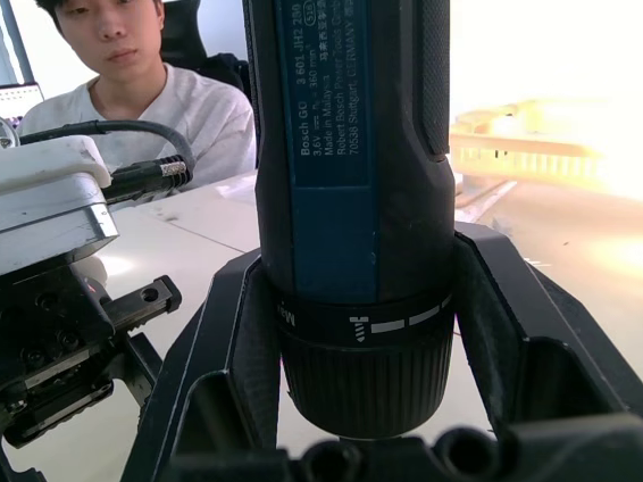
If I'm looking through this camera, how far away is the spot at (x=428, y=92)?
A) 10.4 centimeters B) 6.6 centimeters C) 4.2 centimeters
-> B) 6.6 centimeters
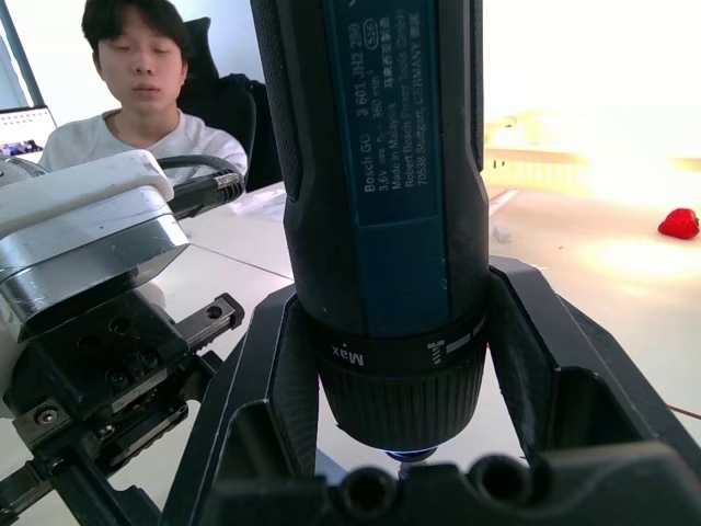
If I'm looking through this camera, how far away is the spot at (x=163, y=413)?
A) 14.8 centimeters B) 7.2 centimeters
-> A) 14.8 centimeters
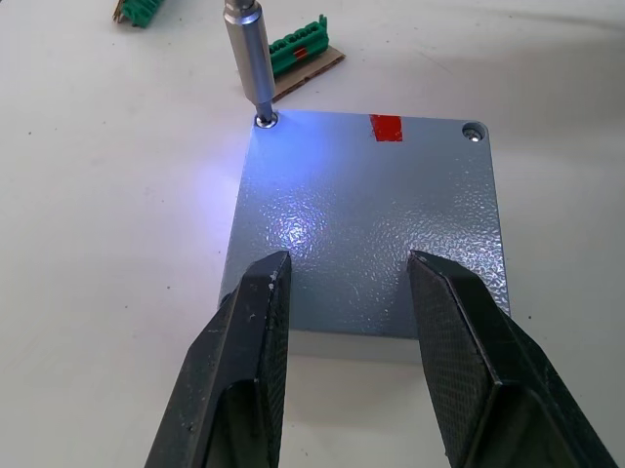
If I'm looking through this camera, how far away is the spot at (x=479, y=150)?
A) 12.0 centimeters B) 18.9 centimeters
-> A) 12.0 centimeters
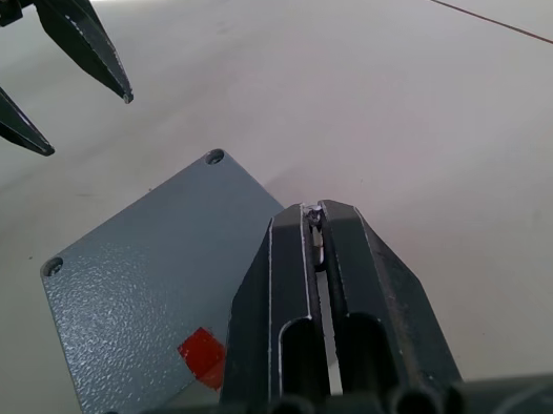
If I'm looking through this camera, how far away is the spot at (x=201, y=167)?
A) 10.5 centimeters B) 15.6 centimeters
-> B) 15.6 centimeters
